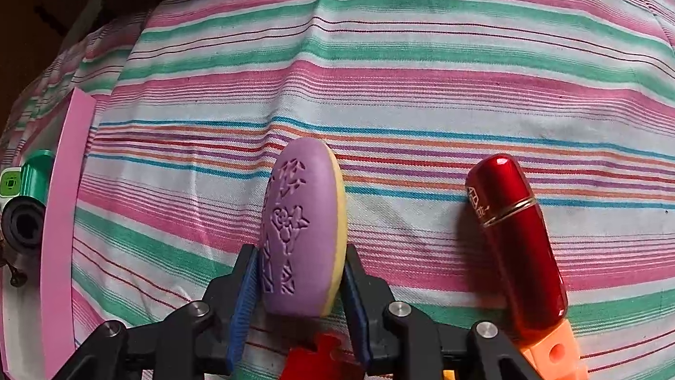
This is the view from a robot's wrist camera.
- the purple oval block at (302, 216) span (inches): 3
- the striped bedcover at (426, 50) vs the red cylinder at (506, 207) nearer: red cylinder
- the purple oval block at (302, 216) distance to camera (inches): 4
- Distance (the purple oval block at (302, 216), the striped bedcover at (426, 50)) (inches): 5
